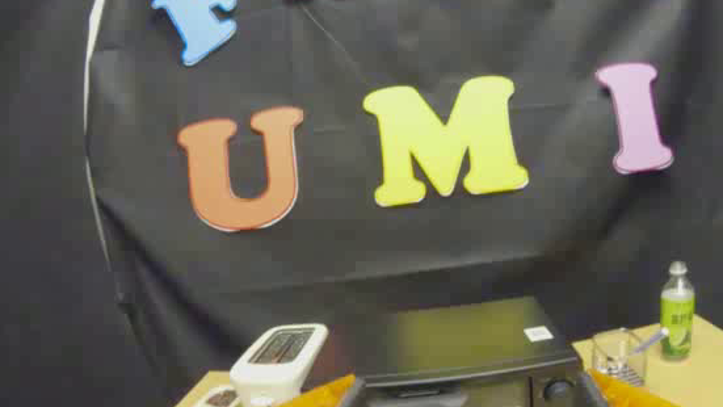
How far off is the white appliance at (277, 364) from whoever took this picture? Answer: Roughly 58.9 cm.
What's the camera's distance to the toaster oven at (461, 386)? Answer: Somewhere near 41.9 cm.
how much further is the spot at (622, 181) than the green bottle at (677, 311) from the cam Answer: 27.9 cm behind.
